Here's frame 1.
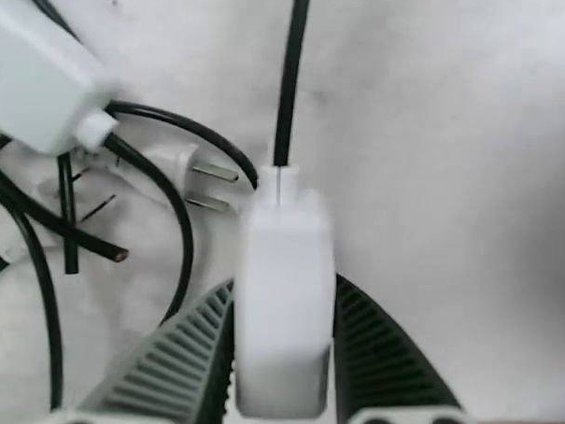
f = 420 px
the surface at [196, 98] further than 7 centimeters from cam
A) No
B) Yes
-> B) Yes
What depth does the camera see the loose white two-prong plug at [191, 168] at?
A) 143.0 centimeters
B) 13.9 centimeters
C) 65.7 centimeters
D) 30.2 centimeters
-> B) 13.9 centimeters
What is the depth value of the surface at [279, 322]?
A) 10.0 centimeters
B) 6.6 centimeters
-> A) 10.0 centimeters
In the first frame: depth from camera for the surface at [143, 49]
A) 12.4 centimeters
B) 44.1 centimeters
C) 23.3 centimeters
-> A) 12.4 centimeters
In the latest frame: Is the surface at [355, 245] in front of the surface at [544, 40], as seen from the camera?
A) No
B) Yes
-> A) No
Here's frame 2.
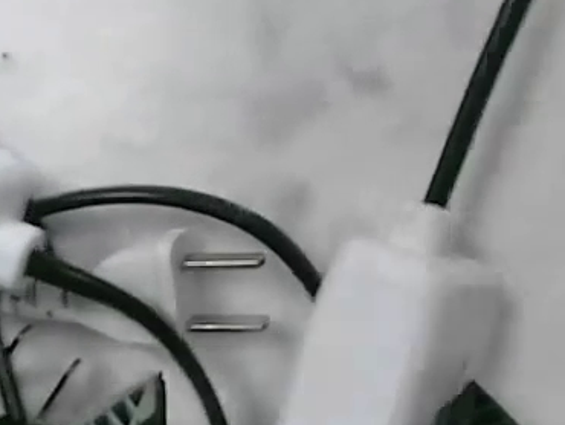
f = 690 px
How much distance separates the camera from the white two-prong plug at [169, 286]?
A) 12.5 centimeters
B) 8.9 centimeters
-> A) 12.5 centimeters
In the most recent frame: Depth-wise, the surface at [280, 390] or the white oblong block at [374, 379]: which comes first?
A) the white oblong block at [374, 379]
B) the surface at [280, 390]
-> A) the white oblong block at [374, 379]
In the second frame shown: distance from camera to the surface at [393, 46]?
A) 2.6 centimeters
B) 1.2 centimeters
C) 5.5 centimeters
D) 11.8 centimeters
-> D) 11.8 centimeters
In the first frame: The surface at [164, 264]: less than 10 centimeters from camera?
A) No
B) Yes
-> A) No
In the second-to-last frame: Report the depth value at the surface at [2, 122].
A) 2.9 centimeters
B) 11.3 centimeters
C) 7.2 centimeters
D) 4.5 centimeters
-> B) 11.3 centimeters
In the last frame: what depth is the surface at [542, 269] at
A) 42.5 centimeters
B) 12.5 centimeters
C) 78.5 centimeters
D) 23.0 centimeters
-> B) 12.5 centimeters
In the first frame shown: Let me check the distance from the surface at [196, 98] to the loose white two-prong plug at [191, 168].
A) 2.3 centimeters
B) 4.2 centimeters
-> A) 2.3 centimeters
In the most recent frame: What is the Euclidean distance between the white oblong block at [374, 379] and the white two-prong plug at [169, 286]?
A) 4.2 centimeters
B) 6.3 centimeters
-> A) 4.2 centimeters
